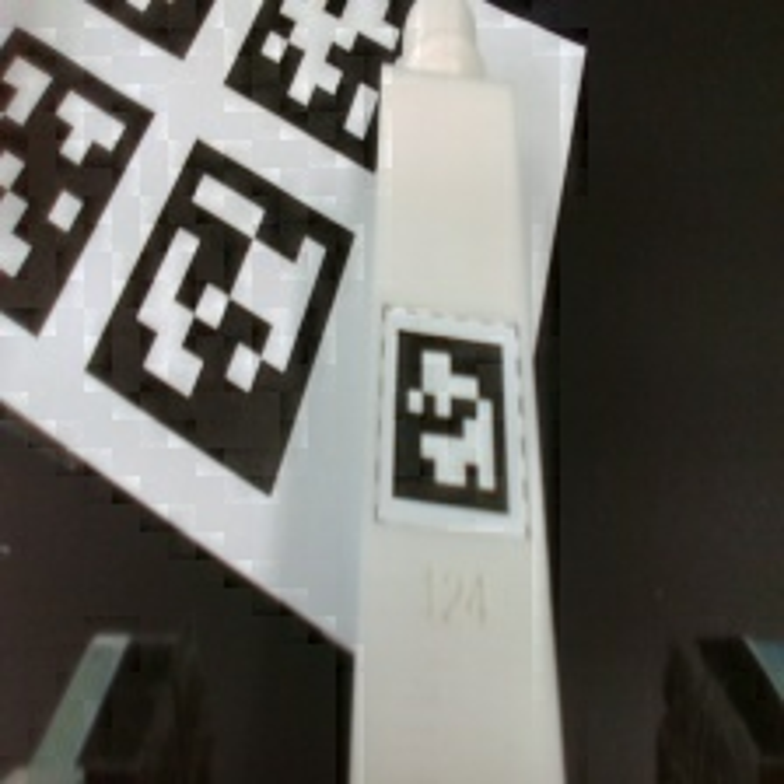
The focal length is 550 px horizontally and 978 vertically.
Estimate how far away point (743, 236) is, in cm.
15.8
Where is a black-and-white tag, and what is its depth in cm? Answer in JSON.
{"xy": [218, 323], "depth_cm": 13.6}
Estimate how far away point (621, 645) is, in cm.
11.8
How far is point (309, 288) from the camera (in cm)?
14.1
